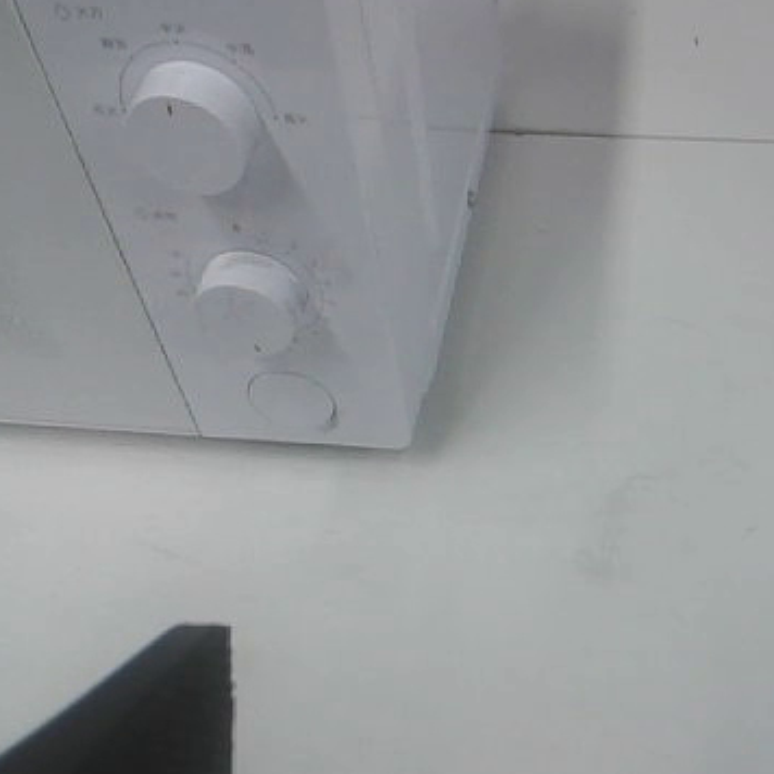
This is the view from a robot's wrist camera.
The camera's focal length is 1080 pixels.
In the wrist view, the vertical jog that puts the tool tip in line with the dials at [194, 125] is 0.04 m up.
